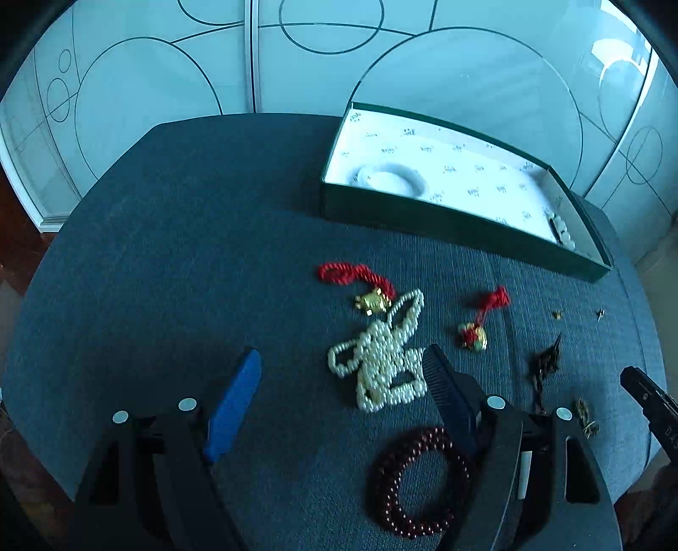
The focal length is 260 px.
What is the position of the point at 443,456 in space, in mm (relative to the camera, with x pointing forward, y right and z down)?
(114, 57, 97)

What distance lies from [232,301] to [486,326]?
17.4cm

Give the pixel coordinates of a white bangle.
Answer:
(390, 178)

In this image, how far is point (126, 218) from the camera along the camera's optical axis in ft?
0.627

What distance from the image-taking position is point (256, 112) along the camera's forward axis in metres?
0.329

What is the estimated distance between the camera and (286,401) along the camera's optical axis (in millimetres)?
127

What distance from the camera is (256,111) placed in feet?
1.184

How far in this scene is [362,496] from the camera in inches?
3.96

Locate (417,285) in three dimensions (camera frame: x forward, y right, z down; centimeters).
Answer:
(17.6, 5.3, 0.1)

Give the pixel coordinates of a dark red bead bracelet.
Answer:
(419, 482)

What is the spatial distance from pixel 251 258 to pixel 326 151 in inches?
6.47

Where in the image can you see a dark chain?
[543,365]

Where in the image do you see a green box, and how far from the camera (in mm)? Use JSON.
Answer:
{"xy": [445, 221], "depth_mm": 182}

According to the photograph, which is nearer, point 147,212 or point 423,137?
point 147,212

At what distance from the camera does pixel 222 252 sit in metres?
0.177

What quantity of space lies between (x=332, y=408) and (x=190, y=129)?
16.63 inches

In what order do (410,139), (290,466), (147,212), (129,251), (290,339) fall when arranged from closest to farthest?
(290,466)
(290,339)
(129,251)
(147,212)
(410,139)

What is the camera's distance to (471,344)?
0.148 m

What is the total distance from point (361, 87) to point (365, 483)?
0.463 m

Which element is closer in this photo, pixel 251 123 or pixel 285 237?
pixel 285 237

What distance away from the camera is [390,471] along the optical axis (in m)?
0.105
